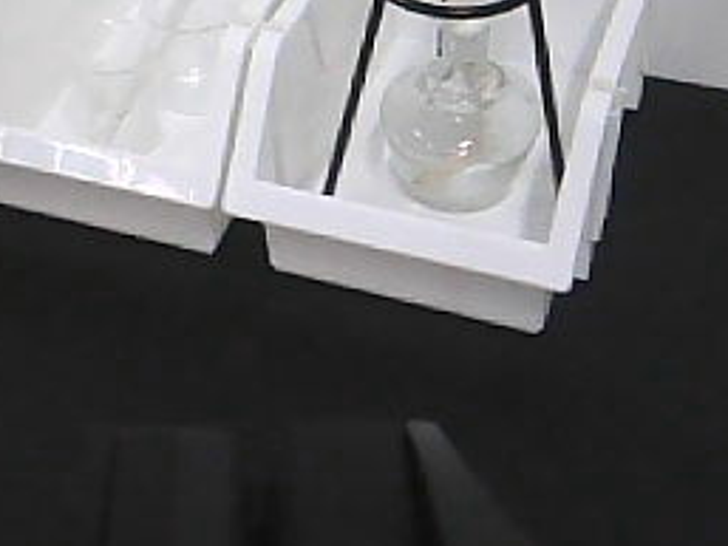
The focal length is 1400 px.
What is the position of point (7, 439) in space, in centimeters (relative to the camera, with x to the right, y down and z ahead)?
(-15.4, 7.2, 60.1)

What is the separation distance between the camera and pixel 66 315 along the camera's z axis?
0.655m

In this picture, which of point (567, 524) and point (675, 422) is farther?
point (675, 422)

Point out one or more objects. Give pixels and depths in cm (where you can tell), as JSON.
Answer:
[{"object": "black ring stand", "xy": [457, 12]}, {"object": "flask", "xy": [448, 140], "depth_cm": 68.5}]

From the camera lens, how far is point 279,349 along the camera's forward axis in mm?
640

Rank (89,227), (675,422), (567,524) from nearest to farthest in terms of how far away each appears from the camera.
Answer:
(567,524) < (675,422) < (89,227)

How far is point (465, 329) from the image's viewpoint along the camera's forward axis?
65.0 cm

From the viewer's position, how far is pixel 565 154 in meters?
0.671

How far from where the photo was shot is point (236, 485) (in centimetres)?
10.4

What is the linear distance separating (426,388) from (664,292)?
5.04 inches

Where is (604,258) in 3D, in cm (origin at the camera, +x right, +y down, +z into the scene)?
(11.5, -0.8, 68.7)

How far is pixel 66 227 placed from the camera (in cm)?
69.8

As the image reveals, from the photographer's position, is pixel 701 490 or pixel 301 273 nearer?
pixel 701 490

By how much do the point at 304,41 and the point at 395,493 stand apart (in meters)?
0.552

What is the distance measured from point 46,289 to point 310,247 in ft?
0.427

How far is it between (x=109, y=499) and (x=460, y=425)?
0.515 m

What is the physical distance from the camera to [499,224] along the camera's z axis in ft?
2.276

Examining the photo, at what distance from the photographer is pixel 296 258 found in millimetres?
665
